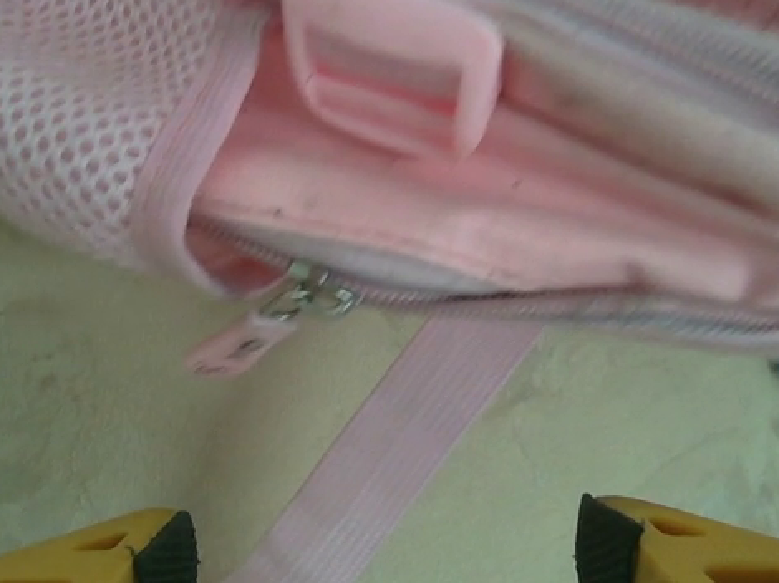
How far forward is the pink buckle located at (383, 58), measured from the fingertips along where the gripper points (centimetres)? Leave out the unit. 3.4
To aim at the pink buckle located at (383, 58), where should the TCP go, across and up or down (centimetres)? right 0.0, up 6.1
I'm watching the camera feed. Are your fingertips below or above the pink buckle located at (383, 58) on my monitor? below
